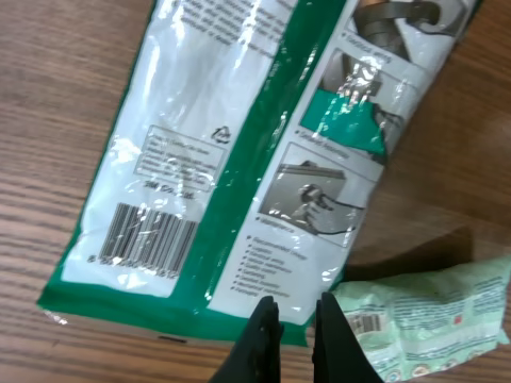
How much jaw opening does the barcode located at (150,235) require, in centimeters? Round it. Approximately 4 centimeters.
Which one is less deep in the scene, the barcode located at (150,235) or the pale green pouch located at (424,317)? The barcode.
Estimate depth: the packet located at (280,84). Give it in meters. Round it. Approximately 0.15 meters.
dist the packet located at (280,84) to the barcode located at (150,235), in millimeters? Approximately 91 millimeters.
